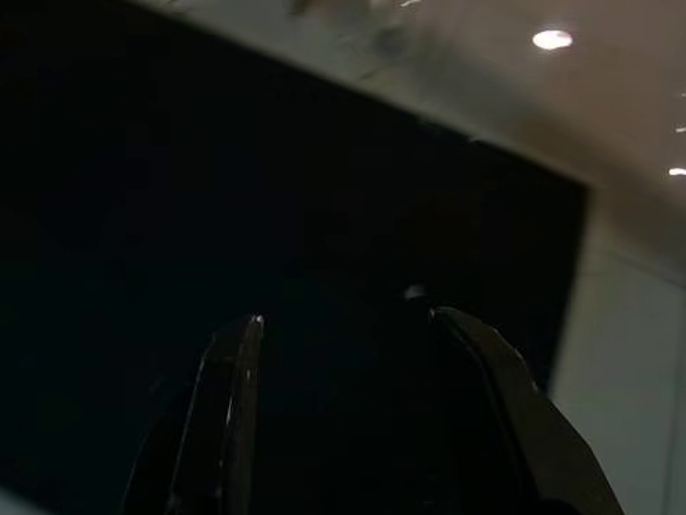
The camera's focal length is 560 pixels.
real distance the spot at x=586, y=224 to the spot at x=199, y=422: 1.017 meters
the spot at x=585, y=317 distance from the spot at x=553, y=329: 0.065 meters
the spot at x=199, y=422 observed depth: 0.076 meters
